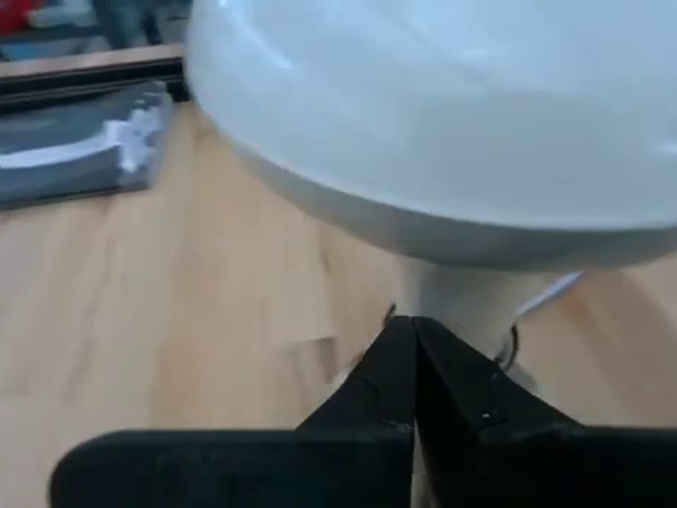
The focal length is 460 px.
Depth to the surface at (28, 257), please. Reply in plain English.
Answer: About 31.0 centimetres.
Please report the distance between the lens and the surface at (141, 192). Reply in plain English.
Answer: The surface at (141, 192) sits about 35.5 centimetres away.
What depth would a depth sensor at the camera report for the surface at (117, 390)? Reply in plain English.
Answer: The camera is 22.8 centimetres from the surface at (117, 390).
Depth to the surface at (213, 199), please. Reply in plain English.
Answer: Looks like 33.8 centimetres.
